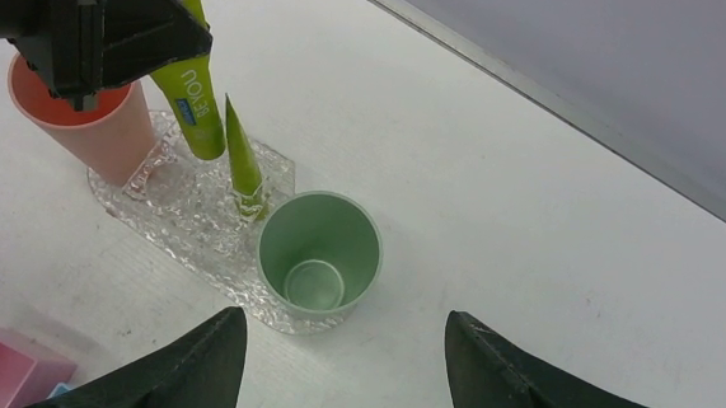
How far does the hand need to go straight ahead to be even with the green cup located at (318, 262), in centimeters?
21.9cm.
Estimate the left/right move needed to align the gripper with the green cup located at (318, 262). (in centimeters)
Left: 3.0cm.
